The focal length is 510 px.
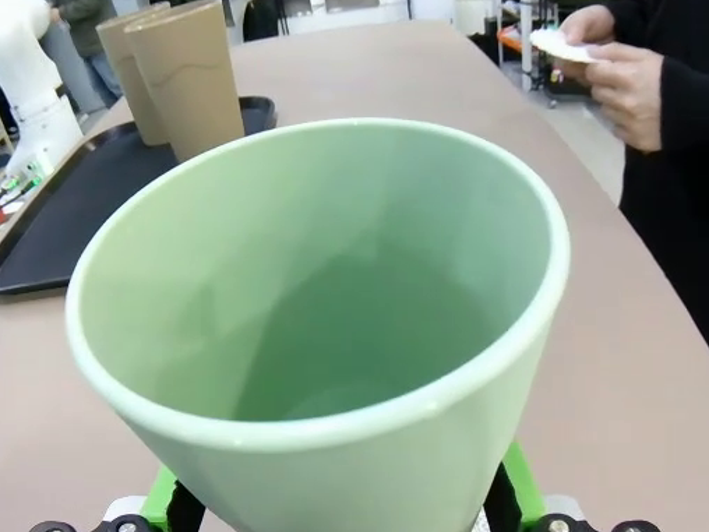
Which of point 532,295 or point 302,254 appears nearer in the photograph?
point 532,295

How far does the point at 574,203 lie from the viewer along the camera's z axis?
360 millimetres

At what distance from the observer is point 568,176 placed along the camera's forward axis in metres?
0.391

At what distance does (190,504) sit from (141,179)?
441mm

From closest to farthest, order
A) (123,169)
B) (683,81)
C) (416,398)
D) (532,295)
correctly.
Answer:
(416,398)
(532,295)
(683,81)
(123,169)

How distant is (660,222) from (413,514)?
0.537 metres

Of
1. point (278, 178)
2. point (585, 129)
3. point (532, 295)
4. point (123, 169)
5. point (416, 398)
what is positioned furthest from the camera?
point (585, 129)

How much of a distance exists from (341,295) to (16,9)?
0.880 metres

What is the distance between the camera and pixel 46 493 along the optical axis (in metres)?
0.214

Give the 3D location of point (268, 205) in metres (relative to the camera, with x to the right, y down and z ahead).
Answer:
(-0.020, -0.014, 0.116)

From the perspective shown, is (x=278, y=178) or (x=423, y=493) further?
(x=278, y=178)

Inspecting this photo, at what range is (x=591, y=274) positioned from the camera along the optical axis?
0.977ft

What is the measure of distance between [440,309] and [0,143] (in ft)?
12.512

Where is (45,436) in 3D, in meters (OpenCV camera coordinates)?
(-0.180, 0.097, 0.245)

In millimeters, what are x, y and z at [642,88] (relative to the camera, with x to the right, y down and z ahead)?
(244, -154, 365)

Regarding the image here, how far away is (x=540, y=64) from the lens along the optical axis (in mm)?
2707

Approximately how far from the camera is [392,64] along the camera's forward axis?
66.9 cm

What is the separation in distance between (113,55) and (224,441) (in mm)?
544

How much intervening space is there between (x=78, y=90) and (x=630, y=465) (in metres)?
4.559

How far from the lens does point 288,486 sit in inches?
2.59

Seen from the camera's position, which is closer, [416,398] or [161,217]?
[416,398]

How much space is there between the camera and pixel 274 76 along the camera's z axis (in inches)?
27.79

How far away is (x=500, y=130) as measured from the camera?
18.49 inches
